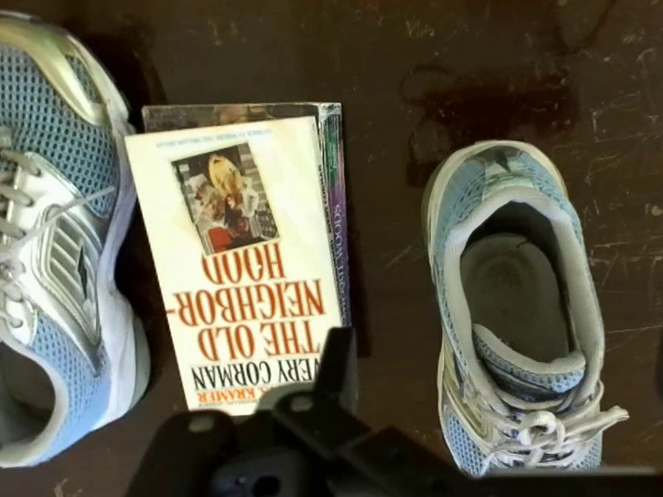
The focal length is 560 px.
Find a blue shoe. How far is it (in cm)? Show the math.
Location: (522, 419)
Edges: (443, 329), (594, 290)
Apparent span = √((594 − 443)² + (329 − 290)²) = 156 px
Real span ≈ 7.5 cm
Depth = focal length × real span ÷ apparent span = 560 × 7.5 ÷ 156 = 26.9 cm
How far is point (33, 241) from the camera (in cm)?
30.5
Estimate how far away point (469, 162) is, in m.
0.284
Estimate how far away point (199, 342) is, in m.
0.347
